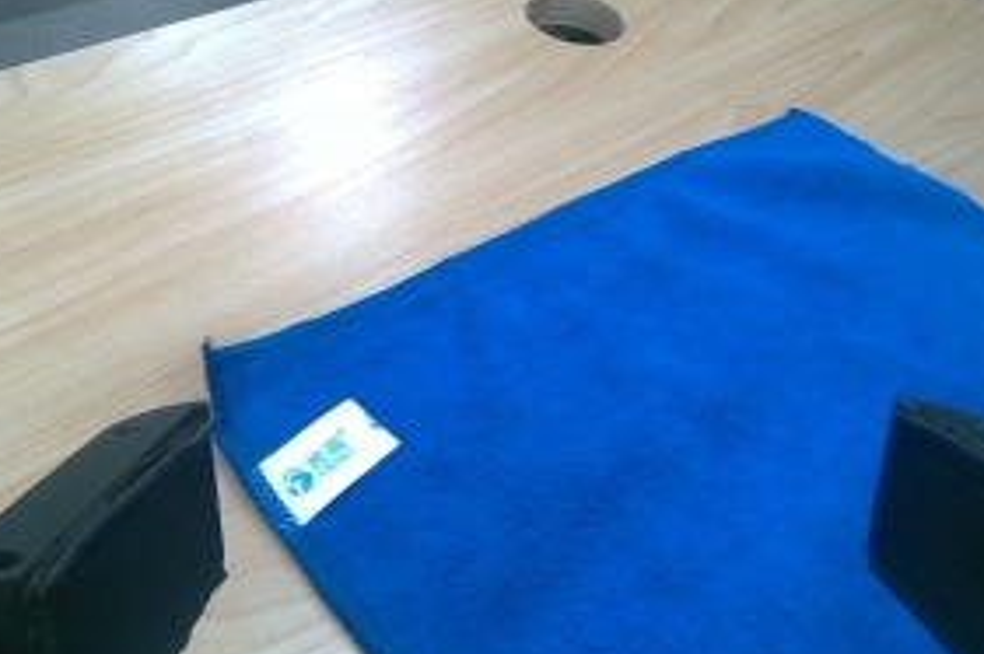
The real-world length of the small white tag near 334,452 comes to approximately 1.3 inches.
